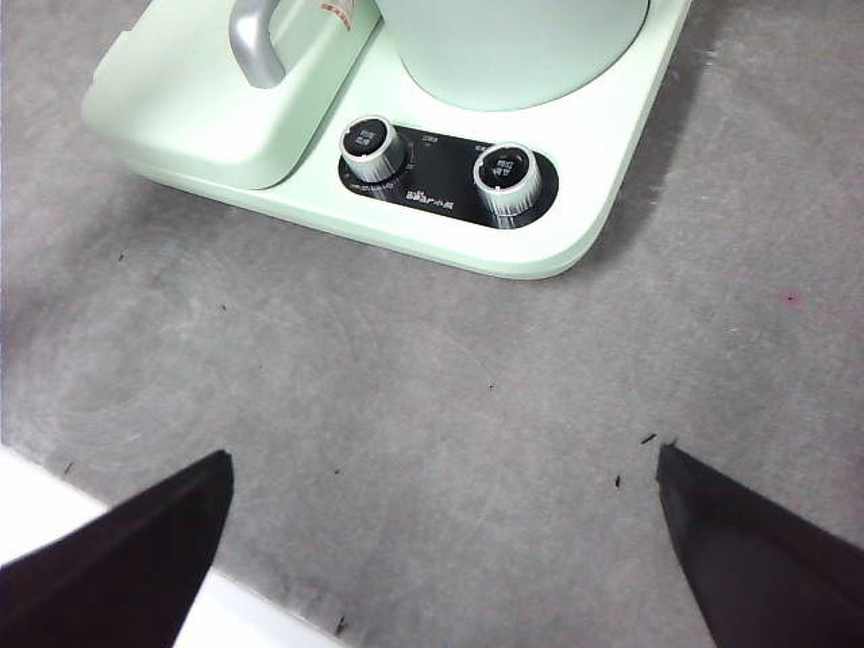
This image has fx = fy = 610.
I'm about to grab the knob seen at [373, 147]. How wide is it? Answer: 3.3 centimeters
